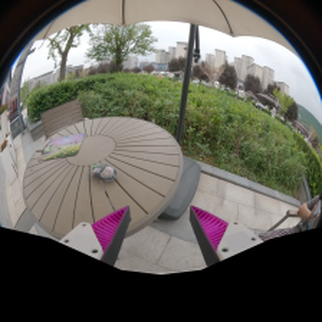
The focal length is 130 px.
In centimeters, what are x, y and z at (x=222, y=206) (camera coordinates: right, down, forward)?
(73.9, 55.4, 132.7)

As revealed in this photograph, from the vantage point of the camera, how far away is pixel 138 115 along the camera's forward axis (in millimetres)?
2128

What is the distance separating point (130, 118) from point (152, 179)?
580 mm

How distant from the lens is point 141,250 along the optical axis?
35.86 inches

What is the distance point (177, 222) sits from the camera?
3.900 ft

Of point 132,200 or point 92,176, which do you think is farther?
point 92,176

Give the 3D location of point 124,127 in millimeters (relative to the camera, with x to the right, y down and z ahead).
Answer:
(-218, -198, 707)

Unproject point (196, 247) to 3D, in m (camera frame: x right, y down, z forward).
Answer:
(0.337, 0.841, 0.956)

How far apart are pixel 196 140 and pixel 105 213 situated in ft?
5.557

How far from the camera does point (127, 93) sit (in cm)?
216.5

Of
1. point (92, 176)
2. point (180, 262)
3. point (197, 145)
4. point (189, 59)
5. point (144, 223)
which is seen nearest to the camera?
point (144, 223)

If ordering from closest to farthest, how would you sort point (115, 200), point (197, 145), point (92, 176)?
point (115, 200)
point (92, 176)
point (197, 145)

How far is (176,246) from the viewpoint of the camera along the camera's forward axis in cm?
97.1

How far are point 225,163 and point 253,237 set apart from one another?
1.891 metres

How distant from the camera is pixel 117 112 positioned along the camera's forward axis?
231.1cm

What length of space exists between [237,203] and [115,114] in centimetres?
264.3

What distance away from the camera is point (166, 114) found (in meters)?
1.879

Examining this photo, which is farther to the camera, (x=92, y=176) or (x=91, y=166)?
(x=91, y=166)

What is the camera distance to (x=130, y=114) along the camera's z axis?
2201mm

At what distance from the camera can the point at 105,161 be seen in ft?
1.493

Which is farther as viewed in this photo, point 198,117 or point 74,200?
point 198,117

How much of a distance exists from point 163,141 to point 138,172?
0.782 ft

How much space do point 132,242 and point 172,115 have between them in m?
1.697
